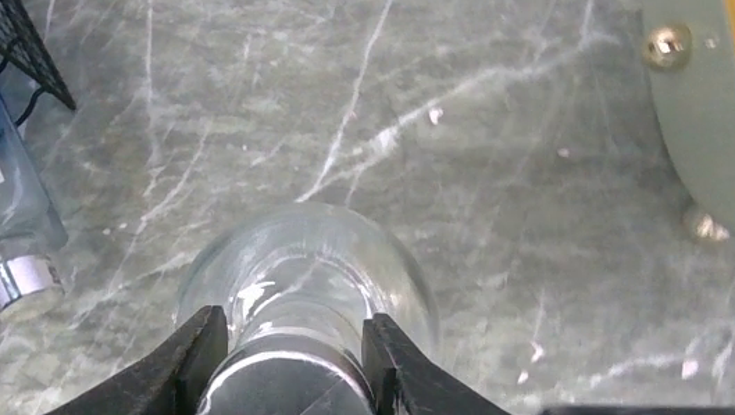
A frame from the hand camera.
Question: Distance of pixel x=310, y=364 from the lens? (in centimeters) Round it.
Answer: Roughly 10 cm.

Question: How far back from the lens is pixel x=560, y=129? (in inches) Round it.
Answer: Roughly 14 in.

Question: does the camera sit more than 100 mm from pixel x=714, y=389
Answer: Yes.

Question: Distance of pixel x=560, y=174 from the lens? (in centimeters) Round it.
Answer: Roughly 36 cm.

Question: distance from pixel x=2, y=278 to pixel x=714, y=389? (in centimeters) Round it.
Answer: Roughly 37 cm.

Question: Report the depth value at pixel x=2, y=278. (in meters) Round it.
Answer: Roughly 0.28 m.

